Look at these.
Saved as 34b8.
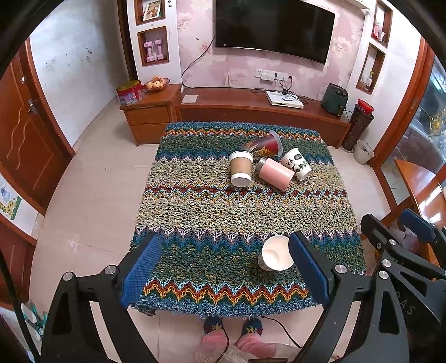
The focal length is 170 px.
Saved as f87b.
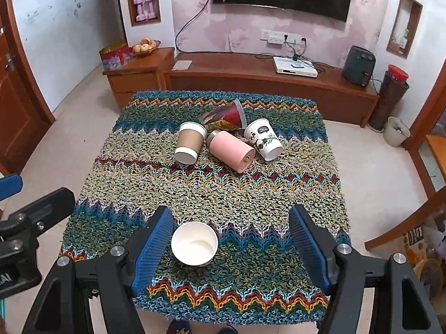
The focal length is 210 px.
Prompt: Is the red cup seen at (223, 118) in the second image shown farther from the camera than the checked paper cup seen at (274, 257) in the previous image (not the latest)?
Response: yes

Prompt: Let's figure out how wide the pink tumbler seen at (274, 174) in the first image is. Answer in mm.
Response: 64 mm

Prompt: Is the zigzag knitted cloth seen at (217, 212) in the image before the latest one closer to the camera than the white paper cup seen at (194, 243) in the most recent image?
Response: no

